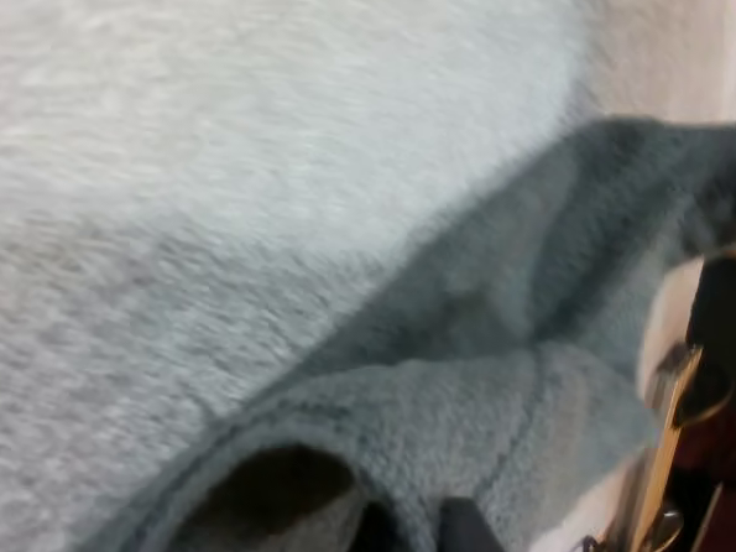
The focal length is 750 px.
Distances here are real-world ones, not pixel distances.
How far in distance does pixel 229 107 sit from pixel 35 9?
0.038 meters

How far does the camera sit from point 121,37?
11.3 centimetres

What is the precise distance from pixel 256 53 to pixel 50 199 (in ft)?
0.152

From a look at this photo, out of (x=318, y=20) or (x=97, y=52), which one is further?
(x=318, y=20)

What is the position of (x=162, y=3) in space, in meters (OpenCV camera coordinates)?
(-0.031, -0.042, 0.118)

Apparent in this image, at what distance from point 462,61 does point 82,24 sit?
11.0cm

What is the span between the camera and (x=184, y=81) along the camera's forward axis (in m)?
0.124

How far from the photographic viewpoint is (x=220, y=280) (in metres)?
0.143

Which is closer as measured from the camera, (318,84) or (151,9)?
(151,9)

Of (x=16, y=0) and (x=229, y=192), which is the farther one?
(x=229, y=192)

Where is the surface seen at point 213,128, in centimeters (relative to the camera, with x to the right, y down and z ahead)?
(-2.7, -2.6, 13.2)

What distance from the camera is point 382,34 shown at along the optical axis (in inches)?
6.52

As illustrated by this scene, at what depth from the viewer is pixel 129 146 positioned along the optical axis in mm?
119

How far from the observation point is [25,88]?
0.339 feet

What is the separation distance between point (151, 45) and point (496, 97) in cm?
6.6

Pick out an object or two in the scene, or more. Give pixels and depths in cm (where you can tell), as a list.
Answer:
- towel [528, 383]
- mat [220, 159]: 13.5 cm

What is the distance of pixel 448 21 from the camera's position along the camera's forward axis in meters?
0.186

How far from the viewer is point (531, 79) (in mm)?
159
